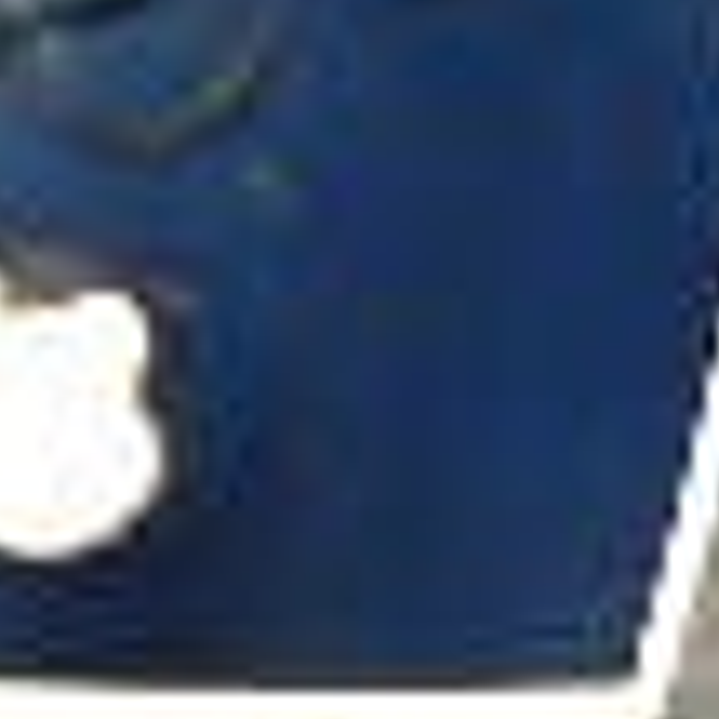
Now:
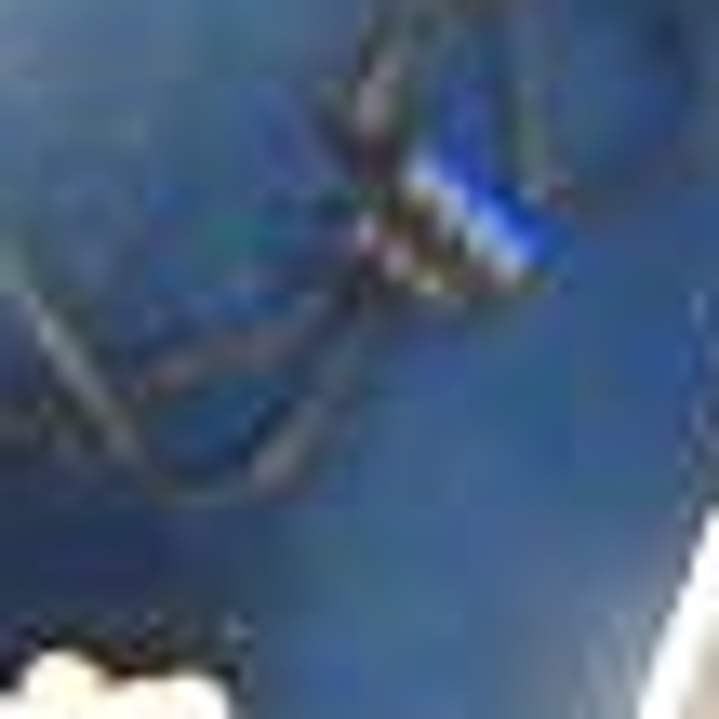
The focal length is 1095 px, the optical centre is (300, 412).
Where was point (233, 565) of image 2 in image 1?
[176, 232]
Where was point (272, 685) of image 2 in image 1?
[226, 388]
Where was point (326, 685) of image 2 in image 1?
[288, 411]
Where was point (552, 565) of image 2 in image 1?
[548, 295]
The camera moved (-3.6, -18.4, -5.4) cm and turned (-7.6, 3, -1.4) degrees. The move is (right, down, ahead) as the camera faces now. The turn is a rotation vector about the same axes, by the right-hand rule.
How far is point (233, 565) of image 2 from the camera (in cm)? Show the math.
In image 1: (176, 232)
Lens distortion: small
With the camera's turn undone = (176, 232) rotated by (7.6, -3, 1.4) degrees = (119, 73)
Shift in y = 73 - 565 = -492 px
Pixels from centre = 73 - 412 = -339 px
Depth = (focal length * move down - pixels from centre * move ahead) / shift = (1095 * (-18.4) - (-339) * (-5.4)) / (-492) = (-20148 - 1830.6) / (-492) = -21978.6 / (-492) = 44.7 cm
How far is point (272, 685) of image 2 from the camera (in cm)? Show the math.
In image 1: (226, 388)
Lens distortion: small
With the camera's turn undone = (226, 388) rotated by (7.6, -3, 1.4) degrees = (169, 238)
Shift in y = 238 - 685 = -447 px
Pixels from centre = 238 - 412 = -174 px
Depth = (focal length * move down - pixels from centre * move ahead) / shift = (1095 * (-18.4) - (-174) * (-5.4)) / (-447) = (-20148 - 939.6) / (-447) = -21087.6 / (-447) = 47.2 cm
